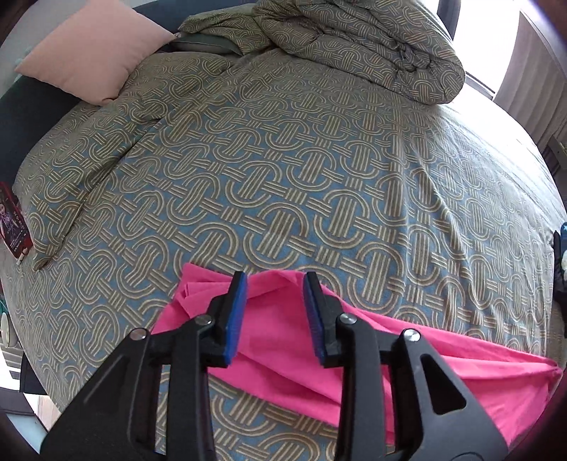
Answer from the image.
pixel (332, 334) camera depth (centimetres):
7
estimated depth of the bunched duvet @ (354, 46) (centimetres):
40
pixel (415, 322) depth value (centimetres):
20
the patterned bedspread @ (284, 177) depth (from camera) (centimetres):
30
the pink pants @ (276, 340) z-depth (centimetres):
18
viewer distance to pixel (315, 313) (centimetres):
9
